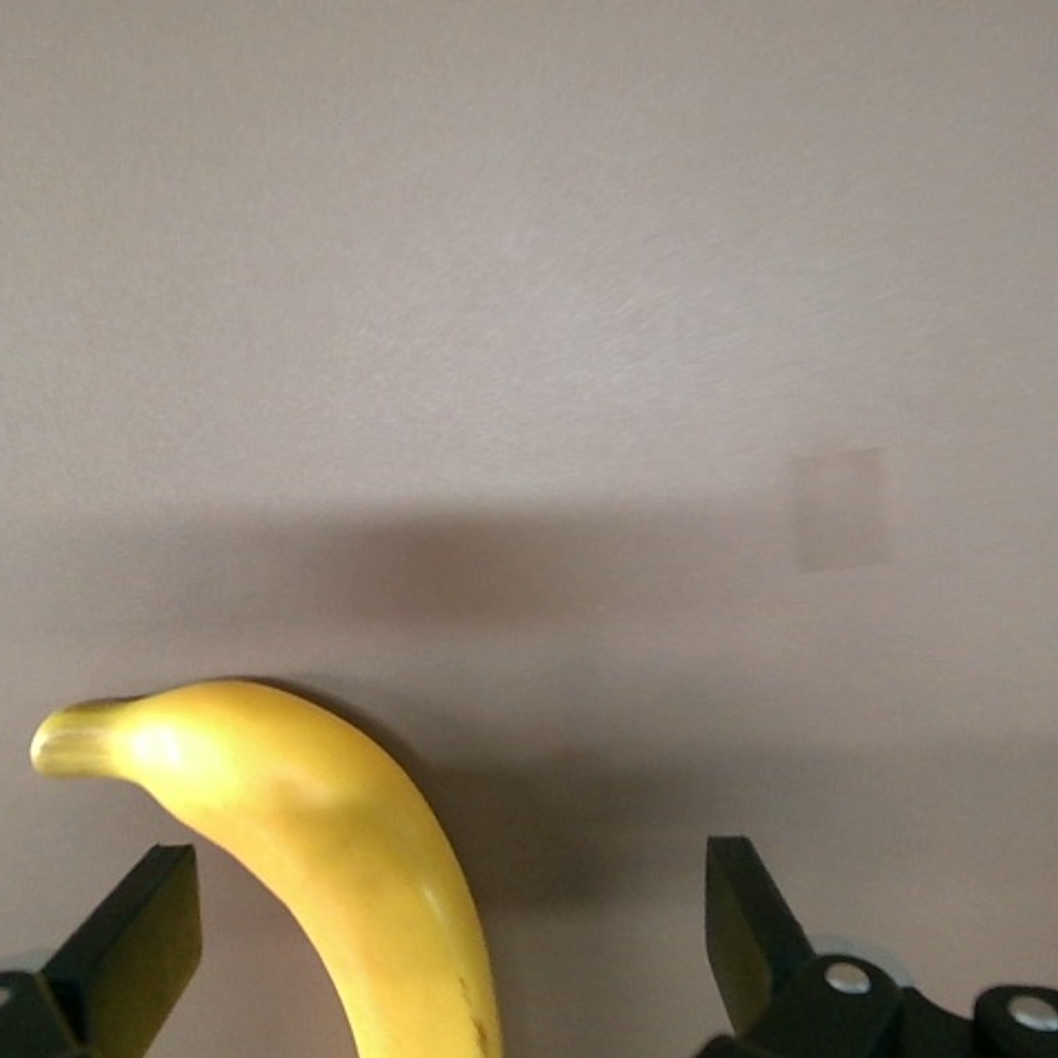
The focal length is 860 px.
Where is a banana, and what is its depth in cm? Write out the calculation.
Position in the image: (278, 781)
Endpoints: (142, 698), (496, 1013)
Apparent size = sqrt((496 - 142)^2 + (1013 - 698)^2) = 474 px
Actual size ≈ 11.2 cm
Depth = focal length * actual size / apparent size = 860 * 11.2 / 474 = 20.3 cm
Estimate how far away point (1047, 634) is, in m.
0.218
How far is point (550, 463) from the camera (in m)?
0.214
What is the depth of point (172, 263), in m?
0.208
